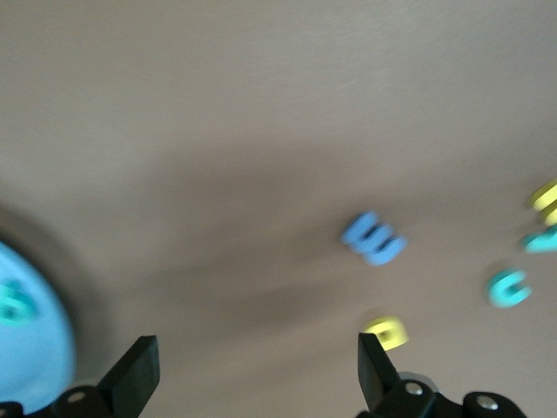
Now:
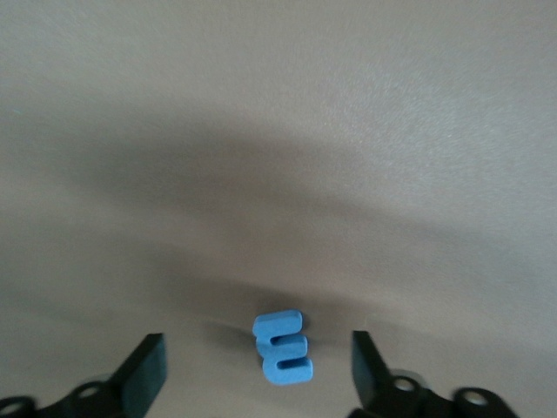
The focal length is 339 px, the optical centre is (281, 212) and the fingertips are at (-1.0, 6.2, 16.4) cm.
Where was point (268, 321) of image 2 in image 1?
[353, 229]
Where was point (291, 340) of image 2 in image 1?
[377, 230]
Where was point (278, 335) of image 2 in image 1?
[364, 232]
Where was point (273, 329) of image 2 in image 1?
[359, 231]
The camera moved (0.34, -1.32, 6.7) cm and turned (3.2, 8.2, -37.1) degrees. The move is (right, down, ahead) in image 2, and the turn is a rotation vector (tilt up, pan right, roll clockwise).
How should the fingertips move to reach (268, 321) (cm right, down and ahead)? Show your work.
In image 1: (353, 229)
Lens distortion: small
Without the rotation = (353, 229) rotated by (-3.2, -8.2, 37.1) degrees = (277, 271)
Parallax in y = 271 - 321 = -50 px
Pixels from centre = 271 - 212 = 59 px
Depth = (focal length * move down - pixels from centre * move ahead) / parallax = (339 * (-1.32) - 59 * 6.7) / (-50) = (-447.48 - 395.3) / (-50) = -842.78 / (-50) = 16.9 cm
Right of the camera = (x - centre x) * depth / focal length = (268 - 281) * 16.9 / 339 = -0.6 cm
Down from the camera = (y - centre y) * depth / focal length = (321 - 212) * 16.9 / 339 = 5.4 cm
From the fingertips = (right, down, depth) - fingertips = (-0.6, 5.4, 16.9) - (-1.0, 6.2, 16.4) = (0.4, -0.8, 0.5) cm
Between the fingers? yes
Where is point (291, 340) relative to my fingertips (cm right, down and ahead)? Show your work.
In image 1: (377, 230)
Lens distortion: small
Without the rotation = (377, 230) rotated by (-3.2, -8.2, 37.1) degrees = (295, 286)
Parallax in y = 286 - 340 = -54 px
Pixels from centre = 286 - 212 = 74 px
Depth = (focal length * move down - pixels from centre * move ahead) / parallax = (339 * (-1.32) - 74 * 6.7) / (-54) = (-447.48 - 495.8) / (-54) = -943.28 / (-54) = 17.5 cm
Right of the camera = (x - centre x) * depth / focal length = (291 - 281) * 17.5 / 339 = 0.5 cm
Down from the camera = (y - centre y) * depth / focal length = (340 - 212) * 17.5 / 339 = 6.6 cm
From the fingertips = (right, down, depth) - fingertips = (0.5, 6.6, 17.5) - (-1.0, 6.2, 16.4) = (1.5, 0.4, 1.1) cm
Between the fingers? maybe
